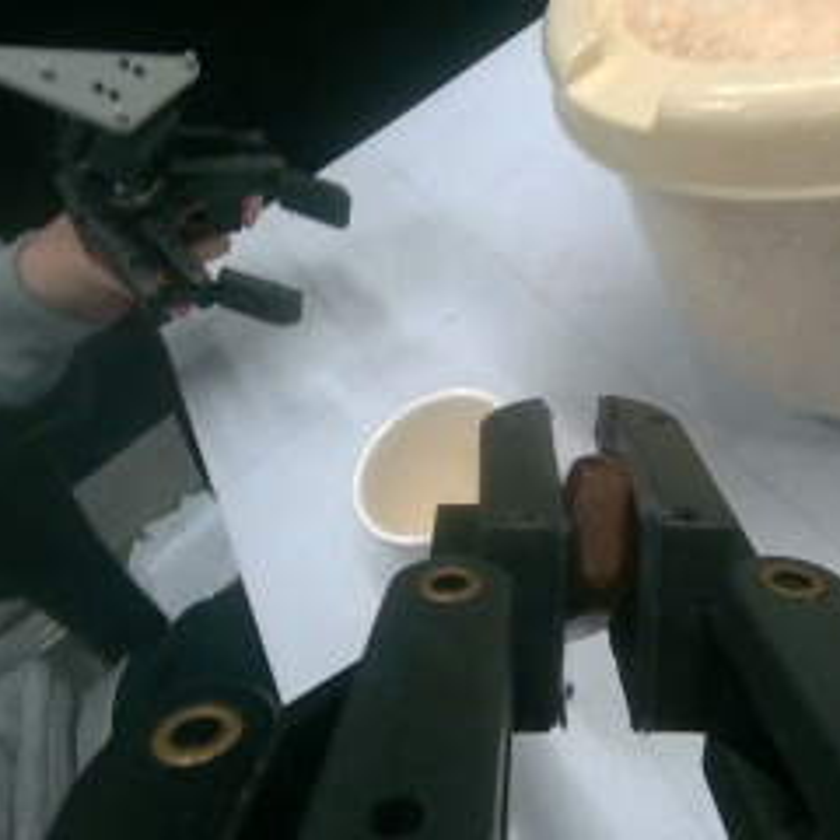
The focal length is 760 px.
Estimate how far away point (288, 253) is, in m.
0.527
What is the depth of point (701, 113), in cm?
17.9
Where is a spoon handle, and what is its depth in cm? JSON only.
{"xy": [596, 519], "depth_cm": 8.9}
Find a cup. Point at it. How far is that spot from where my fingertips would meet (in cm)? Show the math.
Where the fingertips would meet: pixel (566, 463), depth ~ 11.2 cm
Cup: pixel (418, 467), depth ~ 28.8 cm
Forward = object depth - fingertip depth = 28.8 - 11.2 = 17.6 cm
Right of the fingertips ~ -4.2 cm
Down from the fingertips ~ 1.2 cm
Straight-line distance = sqrt(forward**2 + right**2 + down**2) = sqrt(17.6**2 + (-4.2)**2 + 1.2**2) = 18.1 cm
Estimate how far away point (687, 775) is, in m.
0.232
